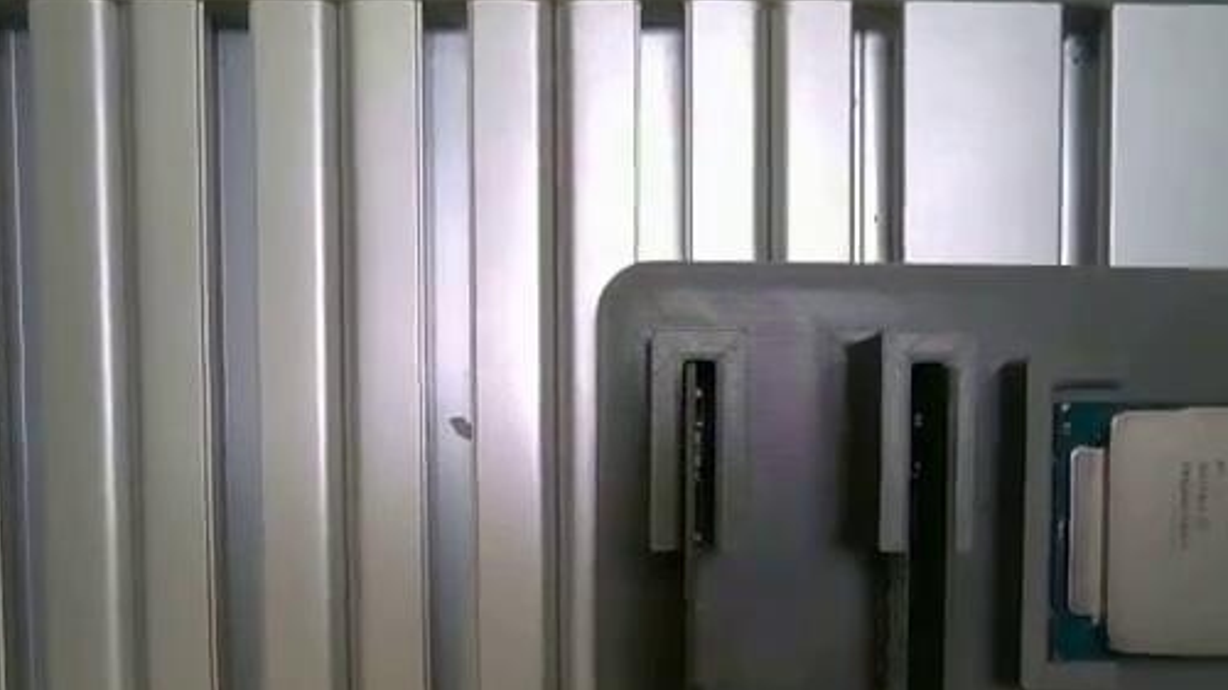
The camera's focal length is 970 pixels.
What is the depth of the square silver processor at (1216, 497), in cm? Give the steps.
Actual span ≈ 4.2 cm
Endpoints: (1216, 408), (1216, 654)
Span in the image = 654 − 408 = 246 px
Depth = focal length × actual span ÷ span in the image = 970 × 4.2 ÷ 246 = 16.6 cm
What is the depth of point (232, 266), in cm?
18.3
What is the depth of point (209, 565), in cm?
18.4
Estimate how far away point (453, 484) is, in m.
0.186
